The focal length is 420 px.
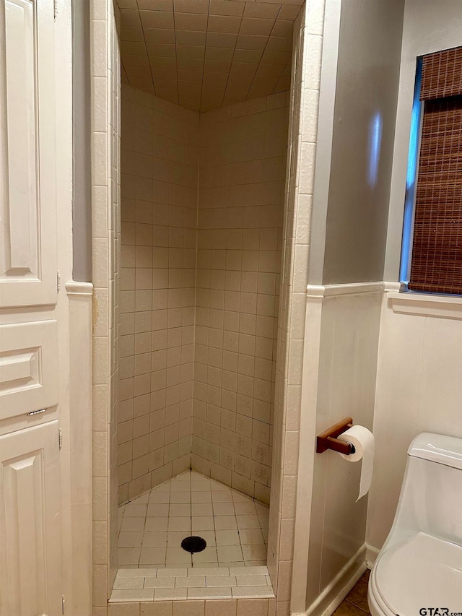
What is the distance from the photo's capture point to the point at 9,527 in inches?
49.4

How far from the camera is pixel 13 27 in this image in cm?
113

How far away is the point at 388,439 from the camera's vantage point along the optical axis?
1.87 m

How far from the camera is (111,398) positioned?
57.1 inches

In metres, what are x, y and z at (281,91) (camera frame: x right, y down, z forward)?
(0.26, -1.09, 2.10)

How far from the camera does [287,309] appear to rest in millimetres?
1488

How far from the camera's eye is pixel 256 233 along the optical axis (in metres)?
2.28

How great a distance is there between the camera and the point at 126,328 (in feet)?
7.21

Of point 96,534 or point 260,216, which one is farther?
point 260,216

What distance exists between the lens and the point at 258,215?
2.27 m

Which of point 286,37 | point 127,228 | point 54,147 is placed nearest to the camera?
point 54,147

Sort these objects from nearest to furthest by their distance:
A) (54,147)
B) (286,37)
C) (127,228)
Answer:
(54,147)
(286,37)
(127,228)

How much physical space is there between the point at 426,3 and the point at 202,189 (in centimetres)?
136

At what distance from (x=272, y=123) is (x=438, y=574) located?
2.03m

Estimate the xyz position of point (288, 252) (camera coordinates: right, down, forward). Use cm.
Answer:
(21, -20, 150)

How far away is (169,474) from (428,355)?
1.65 meters

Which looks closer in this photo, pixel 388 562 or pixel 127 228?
pixel 388 562

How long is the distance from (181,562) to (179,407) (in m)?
0.90

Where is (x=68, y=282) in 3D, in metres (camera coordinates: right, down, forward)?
(-0.52, -0.08, 1.34)

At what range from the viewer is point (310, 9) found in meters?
1.32

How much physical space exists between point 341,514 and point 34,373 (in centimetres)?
132

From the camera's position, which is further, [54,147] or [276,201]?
[276,201]

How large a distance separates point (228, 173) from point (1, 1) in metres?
1.41
